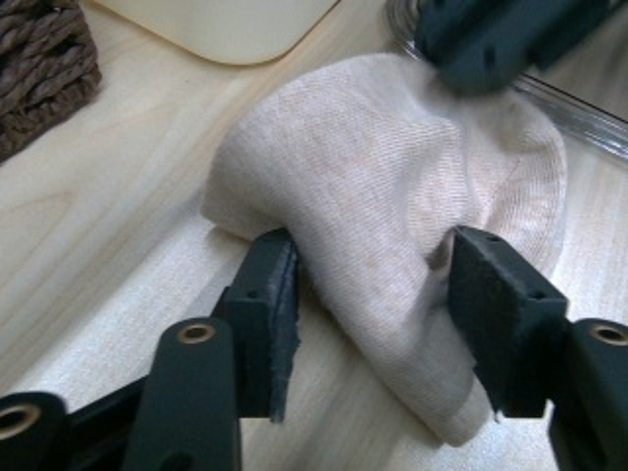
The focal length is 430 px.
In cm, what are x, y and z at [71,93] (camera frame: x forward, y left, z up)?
(12.5, 6.9, 4.1)

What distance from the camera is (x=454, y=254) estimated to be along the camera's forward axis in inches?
3.46

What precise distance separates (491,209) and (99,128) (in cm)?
11.5

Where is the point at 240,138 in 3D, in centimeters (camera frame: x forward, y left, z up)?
(8.2, 1.4, 1.9)

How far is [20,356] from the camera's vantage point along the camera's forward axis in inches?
3.91

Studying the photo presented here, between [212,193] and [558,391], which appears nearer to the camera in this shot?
[558,391]

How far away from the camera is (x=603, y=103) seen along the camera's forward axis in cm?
16.4

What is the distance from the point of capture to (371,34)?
0.544 feet

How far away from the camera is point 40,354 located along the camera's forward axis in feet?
0.328

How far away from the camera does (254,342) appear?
67 millimetres

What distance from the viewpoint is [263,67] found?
15.0cm

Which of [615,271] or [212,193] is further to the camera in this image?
[615,271]

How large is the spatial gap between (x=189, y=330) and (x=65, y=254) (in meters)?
0.065

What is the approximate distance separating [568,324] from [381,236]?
3.9cm

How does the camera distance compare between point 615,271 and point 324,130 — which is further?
point 615,271

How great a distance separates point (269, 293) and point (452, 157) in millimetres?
59

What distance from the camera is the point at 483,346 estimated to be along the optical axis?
0.076 m
